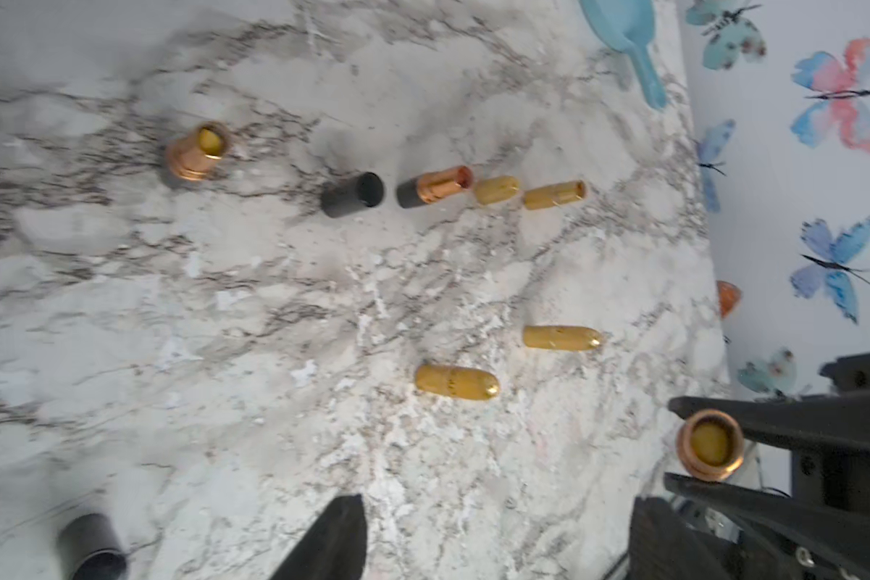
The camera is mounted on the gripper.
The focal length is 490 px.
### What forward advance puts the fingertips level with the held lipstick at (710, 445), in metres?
0.050 m.

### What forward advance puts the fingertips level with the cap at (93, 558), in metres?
0.054 m.

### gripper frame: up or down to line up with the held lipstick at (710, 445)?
Down.

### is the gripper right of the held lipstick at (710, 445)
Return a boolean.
False

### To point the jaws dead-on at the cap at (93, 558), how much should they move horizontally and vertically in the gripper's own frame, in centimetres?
Left: 15.7 cm, then down: 10.1 cm.

